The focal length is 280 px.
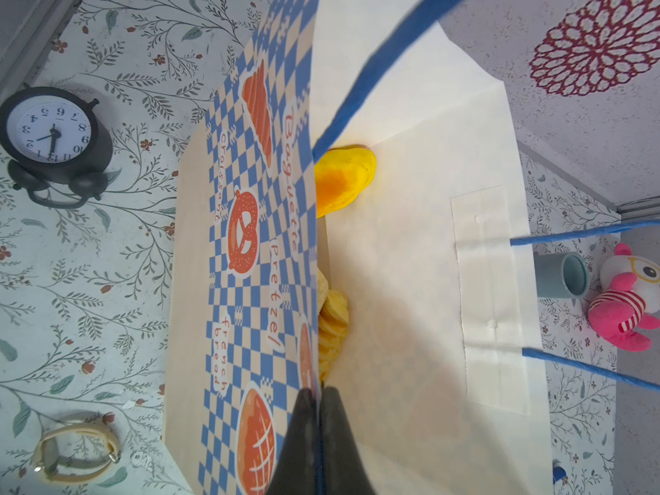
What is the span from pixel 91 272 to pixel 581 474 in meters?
0.872

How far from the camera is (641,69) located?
44.9 cm

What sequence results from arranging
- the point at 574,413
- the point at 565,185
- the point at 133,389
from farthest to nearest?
the point at 565,185 → the point at 574,413 → the point at 133,389

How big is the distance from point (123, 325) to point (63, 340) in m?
0.057

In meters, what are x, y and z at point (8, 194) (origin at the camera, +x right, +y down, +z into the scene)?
(-0.348, -0.055, 0.285)

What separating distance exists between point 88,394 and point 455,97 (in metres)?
0.446

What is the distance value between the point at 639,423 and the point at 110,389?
976 mm

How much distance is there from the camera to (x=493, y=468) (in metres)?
0.191

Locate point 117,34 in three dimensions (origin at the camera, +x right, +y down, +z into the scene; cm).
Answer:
(-27.2, -25.7, 34.3)

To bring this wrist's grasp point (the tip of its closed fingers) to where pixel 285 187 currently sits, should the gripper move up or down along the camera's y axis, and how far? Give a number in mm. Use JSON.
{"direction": "up", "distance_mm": 73}

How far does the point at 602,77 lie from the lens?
473 mm

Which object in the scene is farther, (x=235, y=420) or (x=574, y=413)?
(x=574, y=413)

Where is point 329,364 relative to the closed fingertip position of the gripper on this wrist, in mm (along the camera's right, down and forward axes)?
(3, 69, 209)

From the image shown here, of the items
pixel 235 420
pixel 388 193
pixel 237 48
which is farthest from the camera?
pixel 237 48

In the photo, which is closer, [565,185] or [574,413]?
[574,413]

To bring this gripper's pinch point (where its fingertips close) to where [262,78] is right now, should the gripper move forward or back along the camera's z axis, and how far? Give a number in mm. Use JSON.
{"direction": "forward", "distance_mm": 36}

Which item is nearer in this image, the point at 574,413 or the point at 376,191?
the point at 376,191

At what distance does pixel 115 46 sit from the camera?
13.38 inches

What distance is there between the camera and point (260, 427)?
12.9 cm

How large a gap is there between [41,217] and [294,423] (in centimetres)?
38.6

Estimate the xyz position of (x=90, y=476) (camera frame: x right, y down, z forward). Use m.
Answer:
(-0.246, 0.222, 0.277)

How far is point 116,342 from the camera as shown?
1.001ft

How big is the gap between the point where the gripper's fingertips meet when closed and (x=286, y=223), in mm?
63

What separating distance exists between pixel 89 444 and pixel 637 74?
887 mm

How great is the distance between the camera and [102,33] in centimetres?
33.6

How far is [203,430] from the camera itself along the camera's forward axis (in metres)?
0.196

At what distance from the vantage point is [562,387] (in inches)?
21.99
